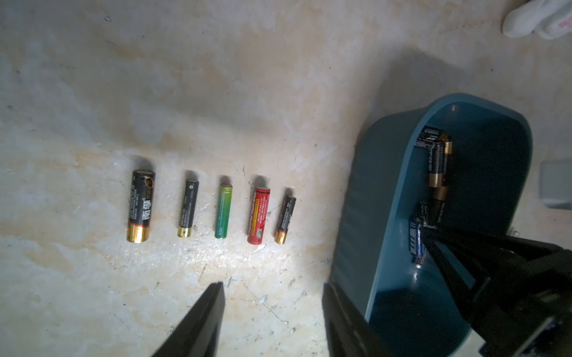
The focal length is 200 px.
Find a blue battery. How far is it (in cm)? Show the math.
Location: (416, 223)
Edges: (416, 217), (417, 257)
Span in pixels = √((417 - 416)² + (257 - 217)²) = 40 px
Actual span ≈ 5.1 cm
Distance = focal length × actual span / span in pixels = 200 × 5.1 / 40 = 25.5 cm
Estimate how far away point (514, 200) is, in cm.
19.5
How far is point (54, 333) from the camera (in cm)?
15.0
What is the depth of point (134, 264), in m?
0.16
